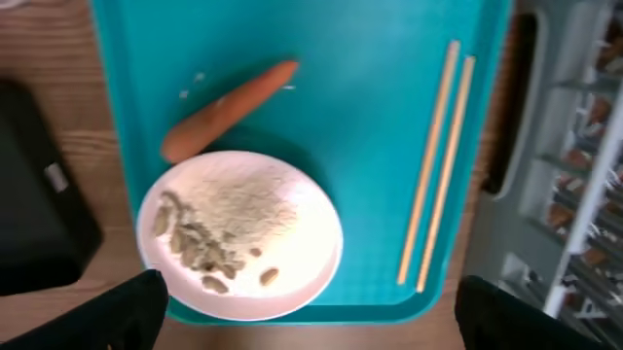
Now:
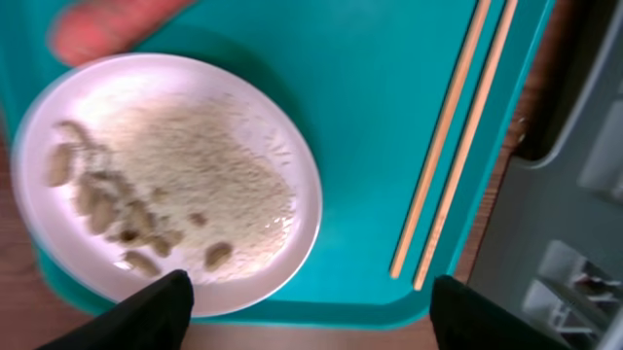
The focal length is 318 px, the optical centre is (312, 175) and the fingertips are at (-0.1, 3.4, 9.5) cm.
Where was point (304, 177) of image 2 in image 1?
[328, 218]
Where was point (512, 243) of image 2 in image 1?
[485, 254]
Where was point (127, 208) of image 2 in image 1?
[206, 247]
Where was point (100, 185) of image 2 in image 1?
[189, 232]
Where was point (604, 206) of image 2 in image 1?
[534, 230]
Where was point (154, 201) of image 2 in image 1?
[224, 241]
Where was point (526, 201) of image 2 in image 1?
[491, 223]
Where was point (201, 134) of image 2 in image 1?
[255, 194]
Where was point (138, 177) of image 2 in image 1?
[213, 226]
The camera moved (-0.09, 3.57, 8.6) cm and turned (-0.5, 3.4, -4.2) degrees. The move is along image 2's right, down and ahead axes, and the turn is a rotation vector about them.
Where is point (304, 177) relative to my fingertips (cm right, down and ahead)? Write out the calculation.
In image 1: (328, 218)
Lens distortion: small
Corrected for the turn = (328, 218) rotated by (0.5, -3.4, 4.2) degrees = (306, 216)
Shift in y = 216 - 177 = 39 px
Pixels from centre = 216 - 175 = 41 px
Depth = (focal length * move down - pixels from centre * move ahead) / shift = (318 * 3.57 - 41 * 8.6) / 39 = (1135.26 - 352.6) / 39 = 782.66 / 39 = 20.1 cm
Right of the camera = (x - centre x) * depth / focal length = (304 - 312) * 20.1 / 318 = -0.5 cm
Down from the camera = (y - centre y) * depth / focal length = (177 - 175) * 20.1 / 318 = 0.1 cm
From the fingertips = (right, down, depth) - fingertips = (-0.5, 0.1, 20.1) - (-0.1, 3.4, 9.5) = (-0.4, -3.3, 10.6) cm
Between the fingers? no
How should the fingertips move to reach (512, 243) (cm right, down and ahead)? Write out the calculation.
In image 1: (485, 254)
Lens distortion: small
Corrected for the turn = (485, 254) rotated by (0.5, -3.4, 4.2) degrees = (455, 260)
Shift in x = 455 - 512 = -57 px
Pixels from centre = 455 - 312 = 143 px
Depth = (focal length * move right - pixels from centre * move ahead) / shift = (318 * (-0.09) - 143 * 8.6) / (-57) = (-28.62 - 1229.8) / (-57) = -1258.42 / (-57) = 22.1 cm
Right of the camera: about 14.1 cm
Down from the camera: about 4.8 cm
From the fingertips = (right, down, depth) - fingertips = (14.1, 4.8, 22.1) - (-0.1, 3.4, 9.5) = (14.2, 1.4, 12.6) cm
Between the fingers? no
